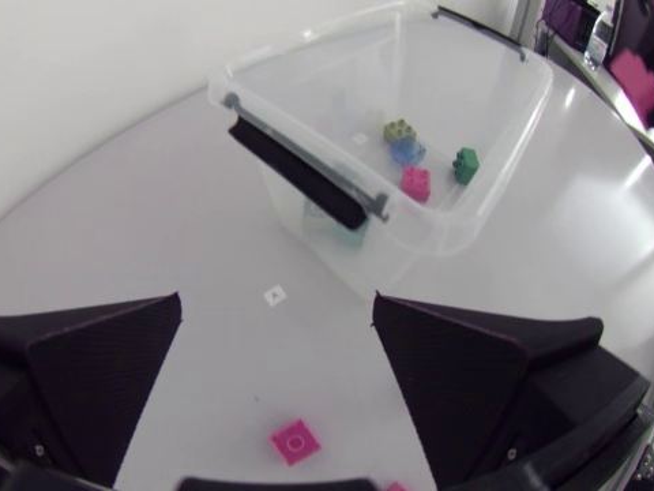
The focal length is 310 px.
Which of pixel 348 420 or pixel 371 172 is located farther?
pixel 348 420

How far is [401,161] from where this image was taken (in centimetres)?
36.4

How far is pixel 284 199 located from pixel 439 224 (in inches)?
6.84

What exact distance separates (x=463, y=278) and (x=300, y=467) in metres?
0.237

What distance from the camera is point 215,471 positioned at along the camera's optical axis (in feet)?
0.668

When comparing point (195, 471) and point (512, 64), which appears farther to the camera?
point (512, 64)

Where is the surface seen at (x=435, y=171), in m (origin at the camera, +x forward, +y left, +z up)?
(0.369, -0.140, 0.091)

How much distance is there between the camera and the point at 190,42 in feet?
1.241

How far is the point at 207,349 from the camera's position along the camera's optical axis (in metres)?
0.258

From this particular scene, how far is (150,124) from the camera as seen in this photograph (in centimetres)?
40.8

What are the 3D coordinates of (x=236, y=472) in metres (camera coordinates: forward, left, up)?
(0.205, 0.067, -0.198)

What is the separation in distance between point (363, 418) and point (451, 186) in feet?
0.913

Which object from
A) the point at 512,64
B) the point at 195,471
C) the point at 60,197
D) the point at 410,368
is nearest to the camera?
the point at 410,368

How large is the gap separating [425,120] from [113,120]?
47.9cm

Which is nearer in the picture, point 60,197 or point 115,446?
point 115,446

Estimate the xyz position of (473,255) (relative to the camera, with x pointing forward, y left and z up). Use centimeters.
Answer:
(31.5, -16.3, -1.3)

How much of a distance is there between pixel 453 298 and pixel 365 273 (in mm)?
95

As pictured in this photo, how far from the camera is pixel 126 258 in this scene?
29.6 cm

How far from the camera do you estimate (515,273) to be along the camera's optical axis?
12.04 inches

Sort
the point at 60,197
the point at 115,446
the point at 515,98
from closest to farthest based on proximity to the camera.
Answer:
the point at 115,446 < the point at 515,98 < the point at 60,197

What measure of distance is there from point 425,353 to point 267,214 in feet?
0.906

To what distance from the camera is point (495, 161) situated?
140mm

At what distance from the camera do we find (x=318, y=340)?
10.60 inches
